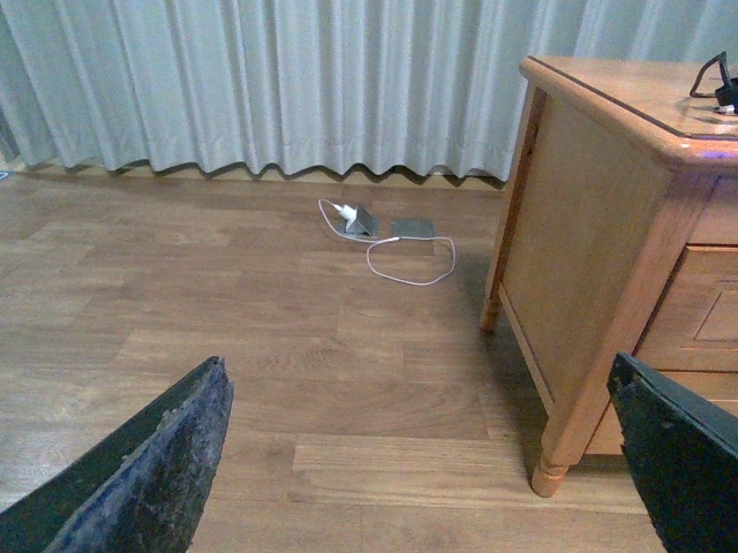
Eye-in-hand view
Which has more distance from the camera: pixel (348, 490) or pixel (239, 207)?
Probably pixel (239, 207).
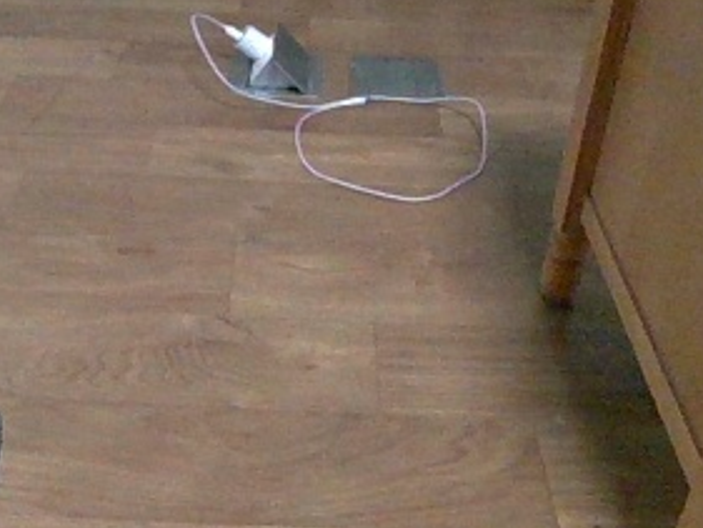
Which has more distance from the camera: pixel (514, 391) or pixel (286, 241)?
Probably pixel (286, 241).
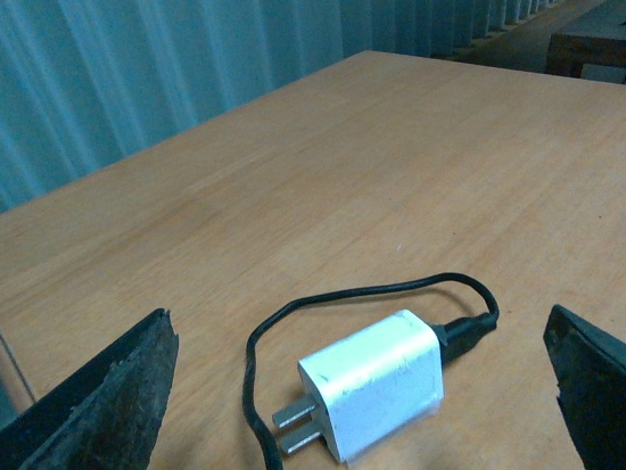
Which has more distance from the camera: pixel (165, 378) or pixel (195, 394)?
Probably pixel (195, 394).
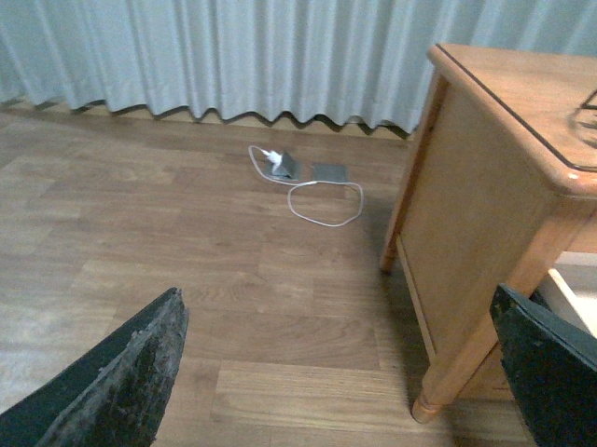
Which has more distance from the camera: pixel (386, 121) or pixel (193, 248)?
Probably pixel (386, 121).
